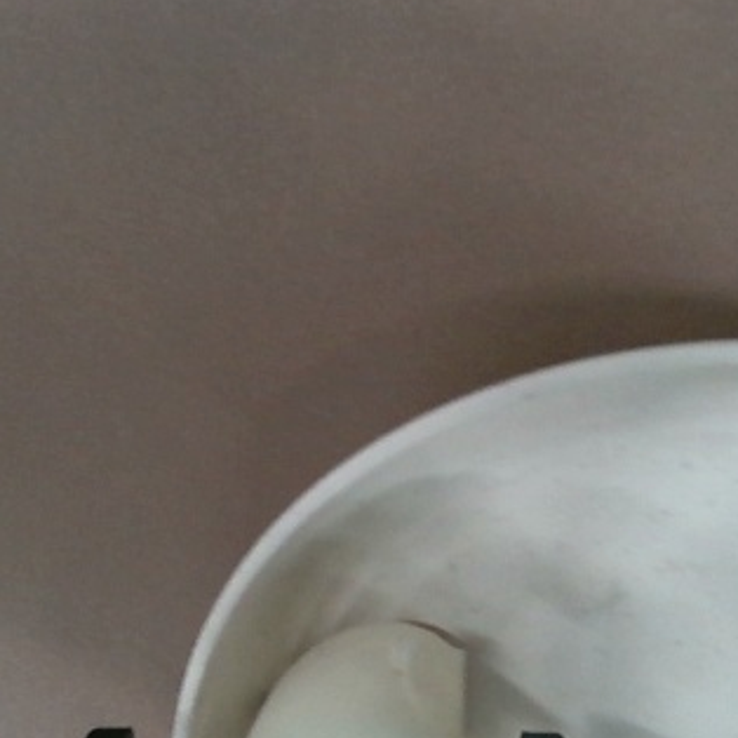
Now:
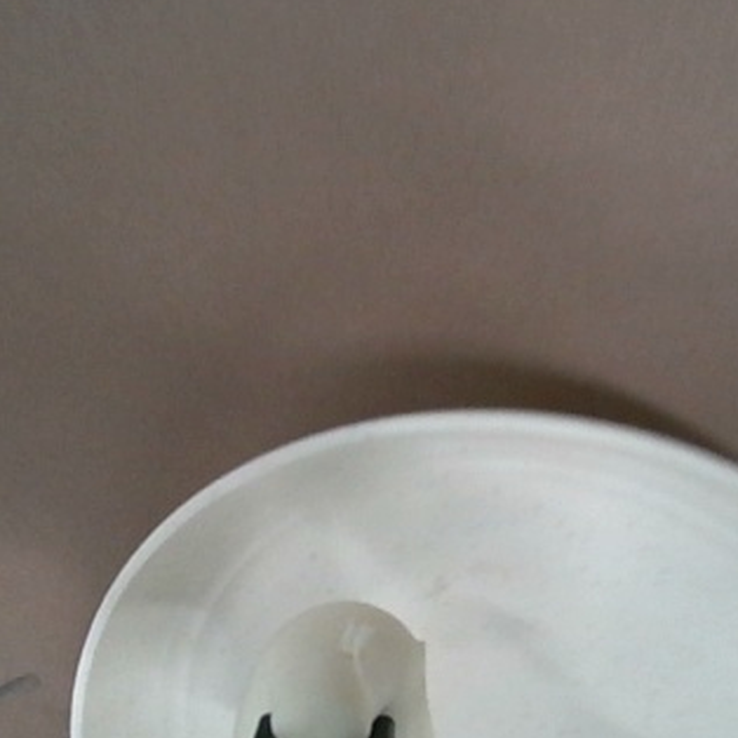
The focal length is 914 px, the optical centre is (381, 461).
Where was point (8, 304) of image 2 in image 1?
[66, 291]
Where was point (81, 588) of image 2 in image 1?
[171, 625]
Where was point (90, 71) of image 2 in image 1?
out of view
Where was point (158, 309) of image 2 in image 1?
[240, 276]
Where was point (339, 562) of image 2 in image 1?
[481, 571]
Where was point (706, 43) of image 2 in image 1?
out of view
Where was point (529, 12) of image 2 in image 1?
out of view
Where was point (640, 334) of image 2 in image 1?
out of view
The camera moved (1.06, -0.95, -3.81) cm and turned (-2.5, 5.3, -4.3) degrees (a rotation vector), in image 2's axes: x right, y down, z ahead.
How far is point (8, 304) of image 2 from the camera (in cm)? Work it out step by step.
Match in image 1: (66, 291)
Lens distortion: small
Without the rotation = (66, 291) rotated by (2.5, -5.3, 4.3) degrees = (-20, 215)
Parallax in y = 215 − 304 = -89 px
Pixels from centre = 215 − 461 = -246 px
Depth = (focal length × move down − pixels from centre × move ahead) ÷ parallax = (914 × (-0.95) − (-246) × (-3.81)) ÷ (-89) = (-868.3 − 937.26) ÷ (-89) = -1805.56 ÷ (-89) = 20.3 cm
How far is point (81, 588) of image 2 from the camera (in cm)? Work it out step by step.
Match in image 1: (171, 625)
Lens distortion: small
Without the rotation = (171, 625) rotated by (2.5, -5.3, 4.3) degrees = (71, 568)
Parallax in y = 568 − 588 = -20 px
Pixels from centre = 568 − 461 = 107 px
Depth = (focal length × move down − pixels from centre × move ahead) ÷ parallax = (914 × (-0.95) − 107 × (-3.81)) ÷ (-20) = (-868.3 − (-407.67)) ÷ (-20) = -460.63 ÷ (-20) = 23.0 cm
